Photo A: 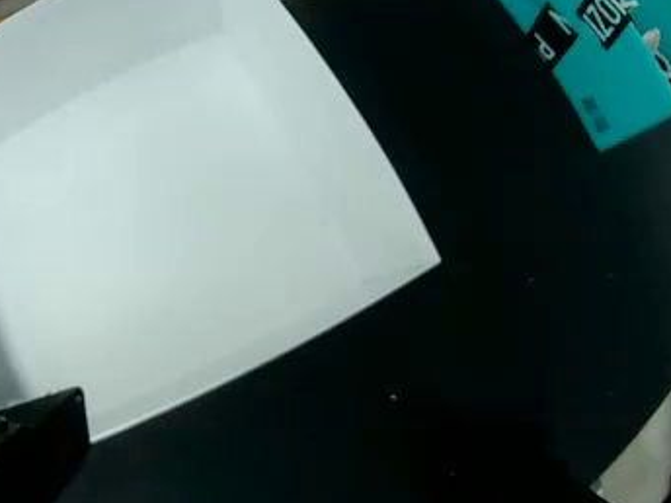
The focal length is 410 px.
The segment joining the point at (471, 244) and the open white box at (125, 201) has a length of 12.9 inches.
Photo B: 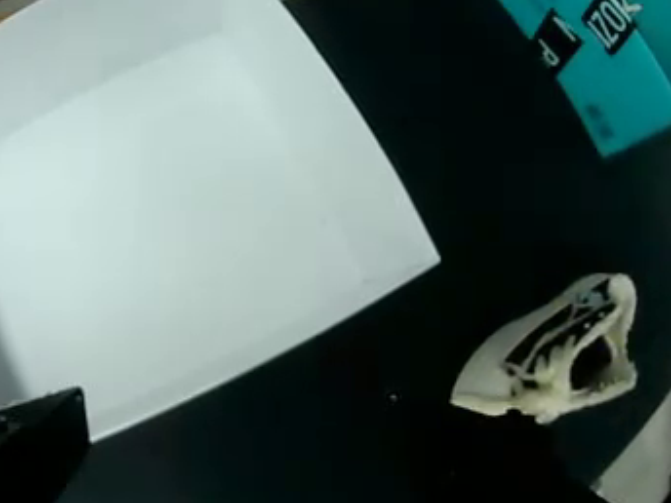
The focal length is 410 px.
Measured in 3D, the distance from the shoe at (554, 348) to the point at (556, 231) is 6.6 inches.
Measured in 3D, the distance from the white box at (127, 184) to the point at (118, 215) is 1.2 inches.
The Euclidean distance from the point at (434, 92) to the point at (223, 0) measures 9.2 inches.
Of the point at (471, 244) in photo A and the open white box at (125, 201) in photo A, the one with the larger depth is the point at (471, 244) in photo A.
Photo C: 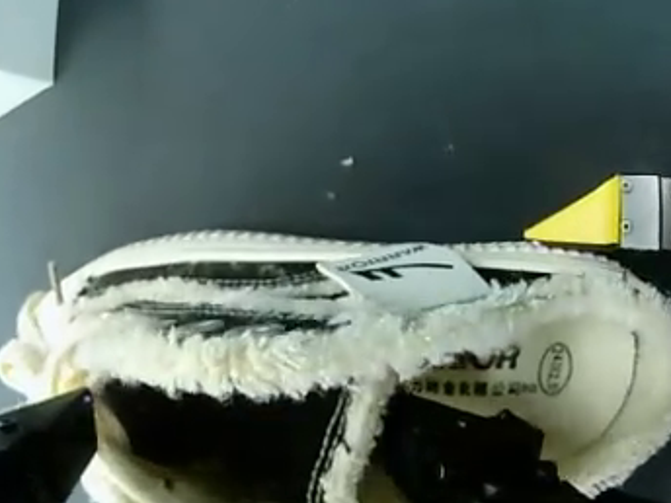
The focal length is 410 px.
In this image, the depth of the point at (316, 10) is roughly 6.0 inches.
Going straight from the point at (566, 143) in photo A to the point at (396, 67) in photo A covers 9.5 inches.
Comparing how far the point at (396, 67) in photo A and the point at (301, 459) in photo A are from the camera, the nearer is the point at (301, 459) in photo A.
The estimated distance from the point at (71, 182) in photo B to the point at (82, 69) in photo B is 4.3 inches.
